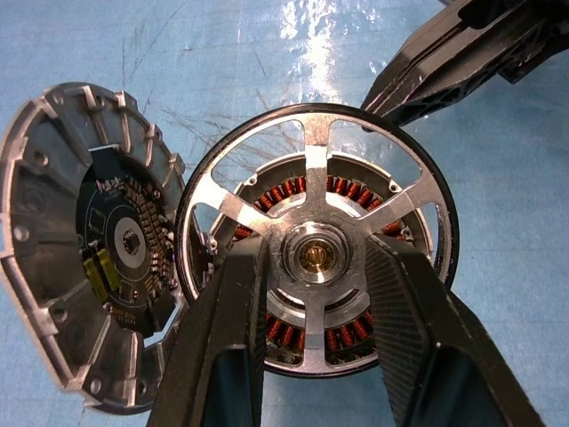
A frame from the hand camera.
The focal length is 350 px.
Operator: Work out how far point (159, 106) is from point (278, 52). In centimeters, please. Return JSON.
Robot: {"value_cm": 8.5}
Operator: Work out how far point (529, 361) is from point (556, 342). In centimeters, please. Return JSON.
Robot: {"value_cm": 1.5}
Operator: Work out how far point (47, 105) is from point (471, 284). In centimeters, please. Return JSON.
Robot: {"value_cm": 17.7}
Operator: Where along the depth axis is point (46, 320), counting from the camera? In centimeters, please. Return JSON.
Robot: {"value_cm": 7.1}
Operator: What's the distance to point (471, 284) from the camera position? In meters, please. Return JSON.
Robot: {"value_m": 0.163}
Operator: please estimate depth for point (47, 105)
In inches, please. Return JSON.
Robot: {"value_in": 3.2}
